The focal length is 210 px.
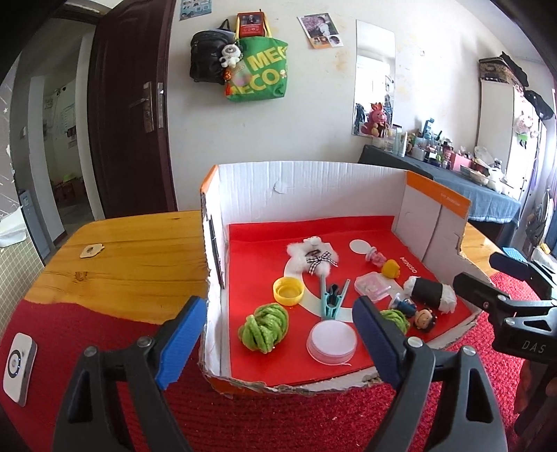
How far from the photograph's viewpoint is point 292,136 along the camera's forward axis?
118.5 cm

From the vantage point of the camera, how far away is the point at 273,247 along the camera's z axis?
0.278 m

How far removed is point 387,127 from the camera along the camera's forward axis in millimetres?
1063

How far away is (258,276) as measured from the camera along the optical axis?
233 millimetres

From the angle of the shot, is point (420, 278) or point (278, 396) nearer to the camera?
point (278, 396)

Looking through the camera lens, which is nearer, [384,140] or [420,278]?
[420,278]

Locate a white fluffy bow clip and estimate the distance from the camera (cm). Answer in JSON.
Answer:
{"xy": [311, 258], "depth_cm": 23.8}

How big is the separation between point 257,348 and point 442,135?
1.689 m

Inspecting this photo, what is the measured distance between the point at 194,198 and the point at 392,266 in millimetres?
1358

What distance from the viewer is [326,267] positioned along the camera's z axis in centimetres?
23.1

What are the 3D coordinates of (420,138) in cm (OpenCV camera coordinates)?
(92.9, -67.9, 105.8)

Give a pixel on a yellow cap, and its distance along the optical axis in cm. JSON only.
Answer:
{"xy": [288, 291], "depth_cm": 21.1}

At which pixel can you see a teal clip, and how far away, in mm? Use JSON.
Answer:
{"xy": [333, 299], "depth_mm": 194}

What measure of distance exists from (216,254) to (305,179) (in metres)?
0.148

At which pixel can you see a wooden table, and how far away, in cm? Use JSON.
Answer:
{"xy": [139, 253], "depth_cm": 26.9}

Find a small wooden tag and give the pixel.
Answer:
(91,250)

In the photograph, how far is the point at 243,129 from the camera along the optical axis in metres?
1.134

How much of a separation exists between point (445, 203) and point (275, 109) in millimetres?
1163

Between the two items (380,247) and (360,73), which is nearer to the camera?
(380,247)

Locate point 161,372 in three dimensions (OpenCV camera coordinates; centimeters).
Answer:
(-4.1, 4.6, 5.6)

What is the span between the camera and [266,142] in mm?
1194

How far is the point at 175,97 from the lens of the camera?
95.9cm

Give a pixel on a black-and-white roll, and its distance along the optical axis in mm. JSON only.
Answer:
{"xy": [431, 290], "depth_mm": 177}
